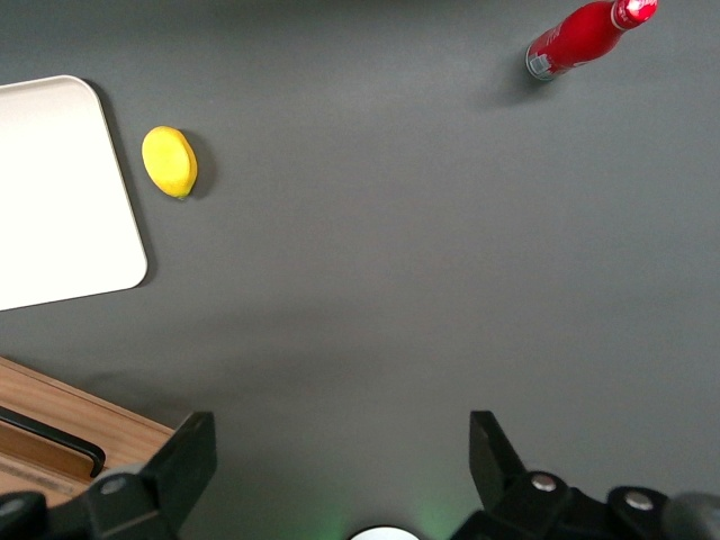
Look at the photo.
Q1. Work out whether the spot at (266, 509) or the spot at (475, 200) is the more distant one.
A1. spot at (266, 509)

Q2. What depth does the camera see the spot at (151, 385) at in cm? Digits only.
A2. 62.2

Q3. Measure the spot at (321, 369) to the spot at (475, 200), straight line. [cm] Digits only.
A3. 31.9

